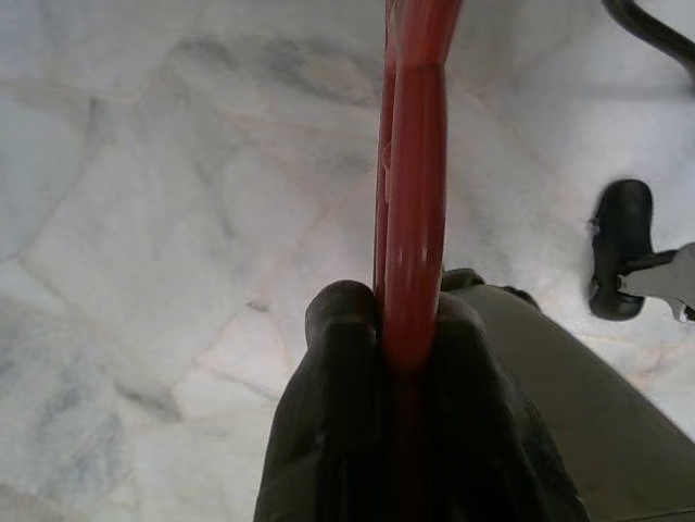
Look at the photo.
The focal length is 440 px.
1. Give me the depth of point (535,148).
Roughly 59.5 centimetres from the viewpoint.
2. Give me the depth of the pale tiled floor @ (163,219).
Roughly 65.1 centimetres from the viewpoint.
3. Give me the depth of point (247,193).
Roughly 63.4 centimetres from the viewpoint.
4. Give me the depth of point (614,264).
Roughly 59.6 centimetres from the viewpoint.
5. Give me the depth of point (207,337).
Roughly 67.8 centimetres from the viewpoint.
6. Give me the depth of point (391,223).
Roughly 6.7 centimetres from the viewpoint.
